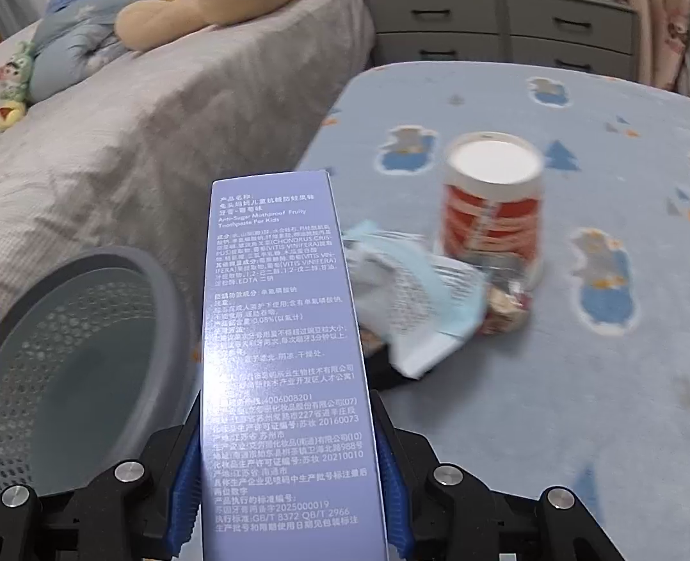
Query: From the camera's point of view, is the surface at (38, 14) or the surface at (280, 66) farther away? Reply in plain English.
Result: Between the surface at (280, 66) and the surface at (38, 14), the object deeper in the scene is the surface at (38, 14).
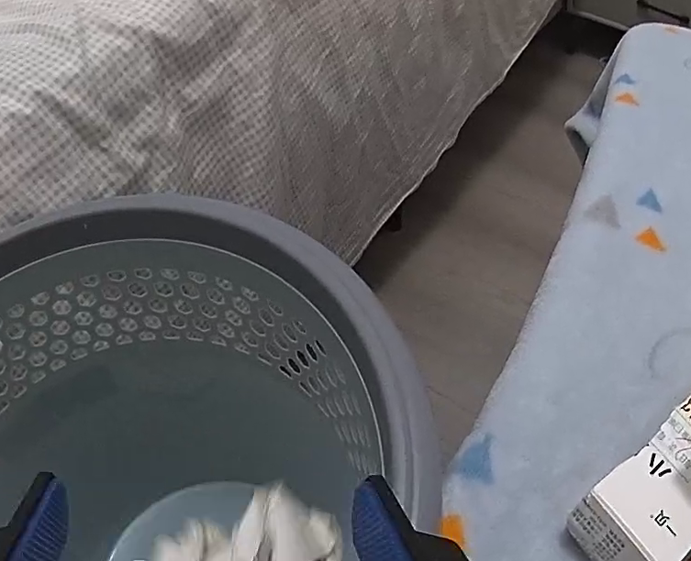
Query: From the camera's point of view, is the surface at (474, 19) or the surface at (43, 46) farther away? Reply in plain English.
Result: Between the surface at (43, 46) and the surface at (474, 19), the object deeper in the scene is the surface at (474, 19).
